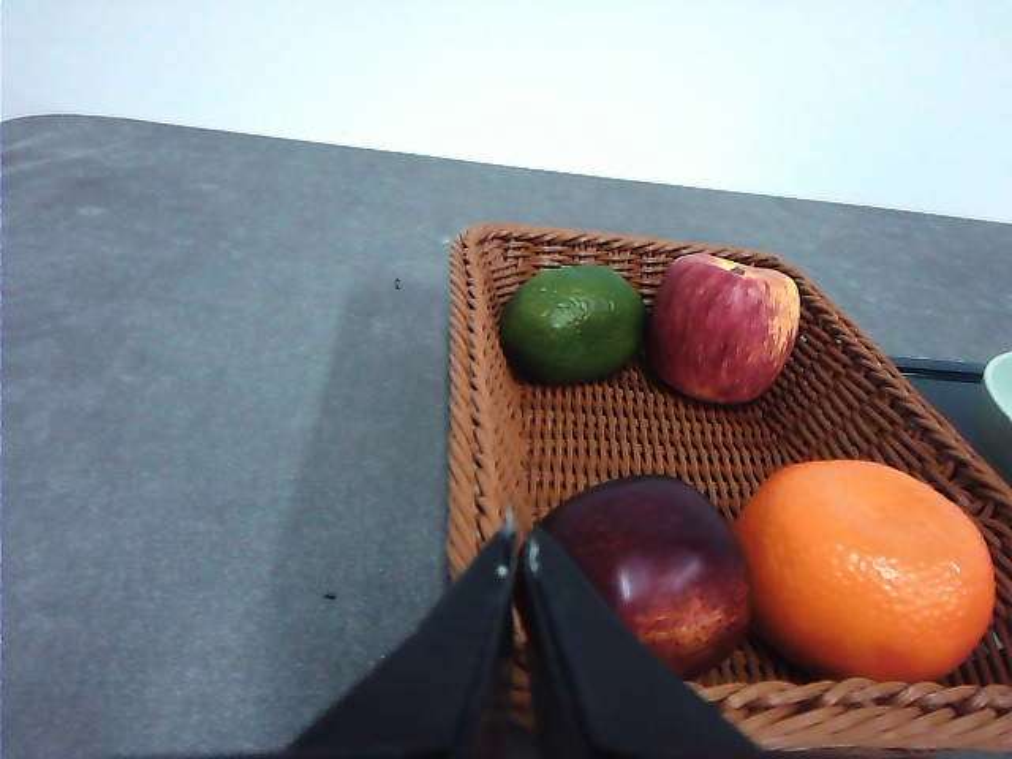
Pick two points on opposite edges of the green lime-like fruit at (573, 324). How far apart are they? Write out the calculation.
True span ≈ 5.7 cm
Edges: (562, 266), (585, 381)
Span in the image = sqrt((585 - 562)^2 + (381 - 266)^2) = 117 px
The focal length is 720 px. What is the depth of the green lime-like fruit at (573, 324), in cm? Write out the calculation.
Distance from the camera = focal length * true span / span in the image = 720 * 5.7 / 117 = 35.1 cm
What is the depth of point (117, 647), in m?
0.226
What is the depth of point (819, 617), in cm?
21.0
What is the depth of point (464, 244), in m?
0.368
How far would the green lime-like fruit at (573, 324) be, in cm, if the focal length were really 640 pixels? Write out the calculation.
Distance from the camera = focal length * true span / span in the image = 640 * 5.7 / 117 = 31.2 cm
